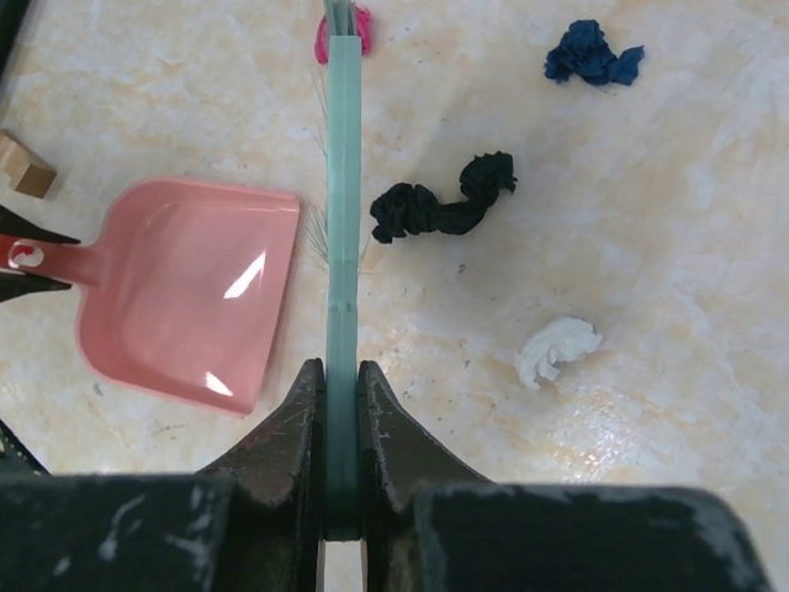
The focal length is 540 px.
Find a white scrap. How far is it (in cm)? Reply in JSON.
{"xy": [566, 339], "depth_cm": 28.0}
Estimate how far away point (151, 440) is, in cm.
37.7
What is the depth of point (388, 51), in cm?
34.3
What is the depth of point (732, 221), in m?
0.278
